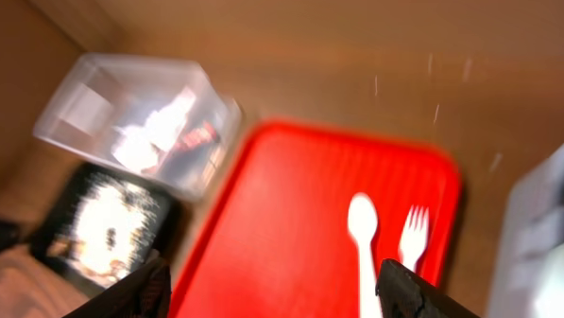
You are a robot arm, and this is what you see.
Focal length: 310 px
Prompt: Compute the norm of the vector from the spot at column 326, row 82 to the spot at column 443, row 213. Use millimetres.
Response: About 257 mm.

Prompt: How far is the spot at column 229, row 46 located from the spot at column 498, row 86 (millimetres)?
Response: Just about 457 mm.

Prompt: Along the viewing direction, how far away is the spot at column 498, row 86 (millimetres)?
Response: I'd estimate 394 mm.

